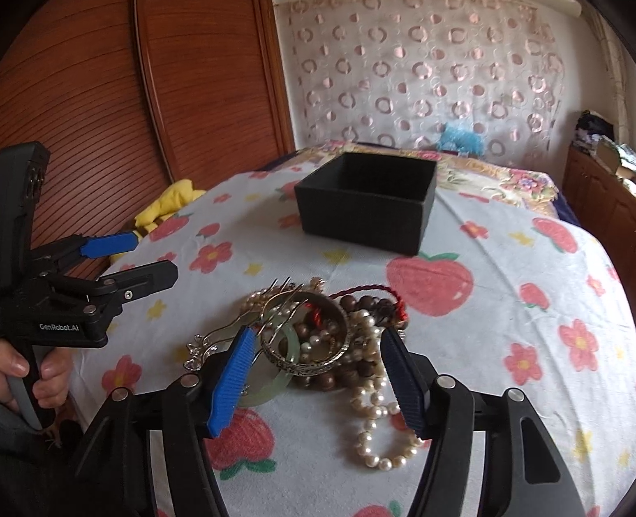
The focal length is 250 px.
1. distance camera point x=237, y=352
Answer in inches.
About 3.5 inches
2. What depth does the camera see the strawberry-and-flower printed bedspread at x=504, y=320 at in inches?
About 6.0 inches
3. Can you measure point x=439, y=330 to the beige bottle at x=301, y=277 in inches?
Beige bottle not found
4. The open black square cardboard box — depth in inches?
About 8.5 inches
